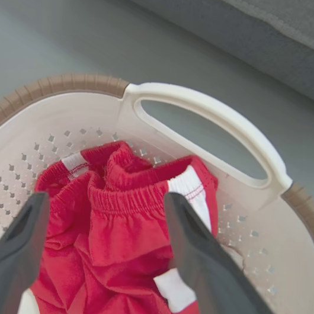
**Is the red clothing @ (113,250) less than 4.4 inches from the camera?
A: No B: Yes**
A

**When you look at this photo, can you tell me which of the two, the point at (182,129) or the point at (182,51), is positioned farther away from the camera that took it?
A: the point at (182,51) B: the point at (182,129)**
A

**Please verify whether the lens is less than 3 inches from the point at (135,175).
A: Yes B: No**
B

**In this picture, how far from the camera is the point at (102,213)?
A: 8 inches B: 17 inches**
A

